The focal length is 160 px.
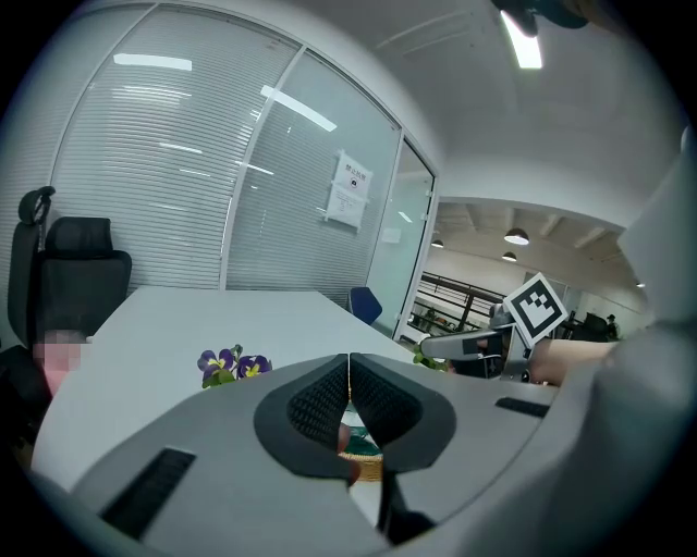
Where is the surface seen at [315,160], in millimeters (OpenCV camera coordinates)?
(-192, -699, 868)

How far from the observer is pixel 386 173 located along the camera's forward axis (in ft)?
4.16

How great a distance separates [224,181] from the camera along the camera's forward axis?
60.7cm

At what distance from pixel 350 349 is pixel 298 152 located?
1.03 m

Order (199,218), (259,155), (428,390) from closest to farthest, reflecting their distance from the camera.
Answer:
(428,390) < (199,218) < (259,155)

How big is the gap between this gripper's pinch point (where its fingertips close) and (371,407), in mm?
39

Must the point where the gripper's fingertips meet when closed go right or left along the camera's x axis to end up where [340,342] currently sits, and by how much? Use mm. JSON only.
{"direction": "left", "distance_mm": 32}

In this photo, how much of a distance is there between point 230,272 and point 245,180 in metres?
0.48

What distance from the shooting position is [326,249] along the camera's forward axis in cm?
109.4

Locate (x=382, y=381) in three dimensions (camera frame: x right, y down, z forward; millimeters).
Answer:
(18, 55, 75)

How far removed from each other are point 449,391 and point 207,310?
28.57 inches

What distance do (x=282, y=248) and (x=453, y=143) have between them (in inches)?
119.55

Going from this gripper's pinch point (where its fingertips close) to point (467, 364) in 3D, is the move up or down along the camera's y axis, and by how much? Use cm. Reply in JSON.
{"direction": "down", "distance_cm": 6.5}

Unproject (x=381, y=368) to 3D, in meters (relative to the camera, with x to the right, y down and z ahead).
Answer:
(0.020, 0.053, 0.086)

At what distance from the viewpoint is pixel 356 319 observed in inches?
31.16

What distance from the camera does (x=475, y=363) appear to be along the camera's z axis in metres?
0.17

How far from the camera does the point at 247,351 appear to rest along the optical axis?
38.4 centimetres

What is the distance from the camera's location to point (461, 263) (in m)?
4.24

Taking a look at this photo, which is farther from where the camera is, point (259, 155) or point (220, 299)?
point (259, 155)

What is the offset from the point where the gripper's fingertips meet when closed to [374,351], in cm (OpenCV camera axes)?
(8.6, 21.4, 42.9)

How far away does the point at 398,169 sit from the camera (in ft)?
4.81

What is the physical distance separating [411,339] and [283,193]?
2.42 metres

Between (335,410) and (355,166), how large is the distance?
129.1 cm

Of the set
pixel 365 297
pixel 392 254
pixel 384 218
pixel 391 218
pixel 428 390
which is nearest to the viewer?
pixel 428 390

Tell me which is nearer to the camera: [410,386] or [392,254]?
[410,386]

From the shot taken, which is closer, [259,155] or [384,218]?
[259,155]

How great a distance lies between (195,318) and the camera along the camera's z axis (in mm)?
432
